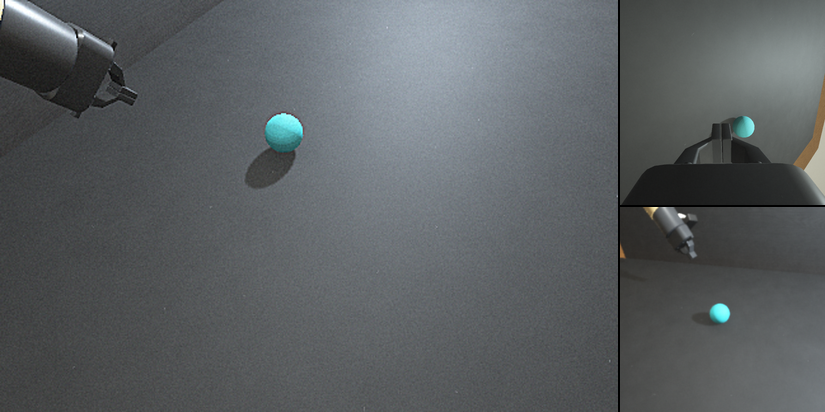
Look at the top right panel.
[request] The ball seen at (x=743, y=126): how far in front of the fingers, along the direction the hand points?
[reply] approx. 155 millimetres
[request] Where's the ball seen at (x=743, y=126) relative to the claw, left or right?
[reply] right
